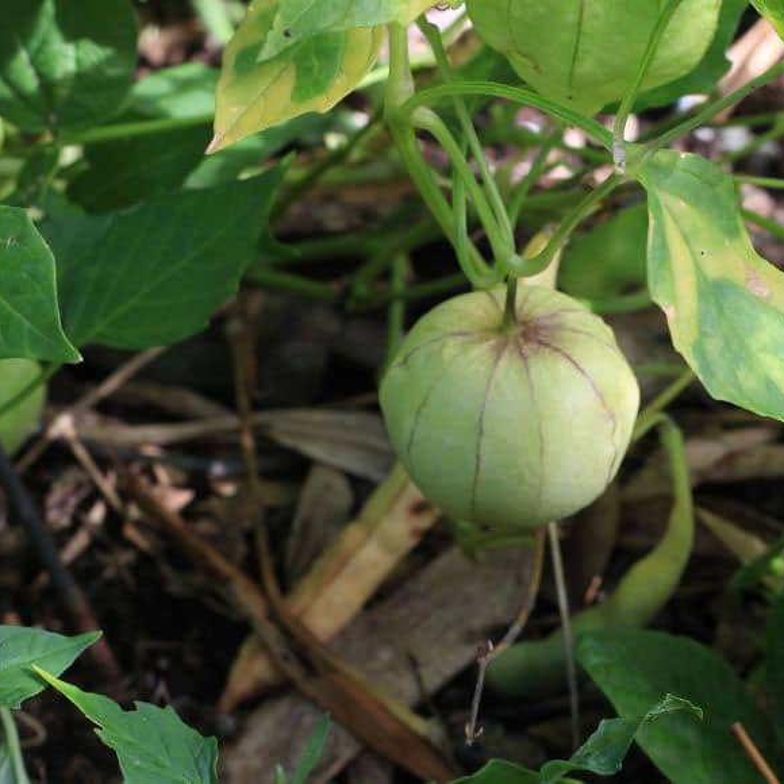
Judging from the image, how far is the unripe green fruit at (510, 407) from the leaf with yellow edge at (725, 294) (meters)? 0.047 m
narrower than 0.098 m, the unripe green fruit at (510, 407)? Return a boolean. true
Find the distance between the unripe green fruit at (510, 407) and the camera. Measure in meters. 0.345 m
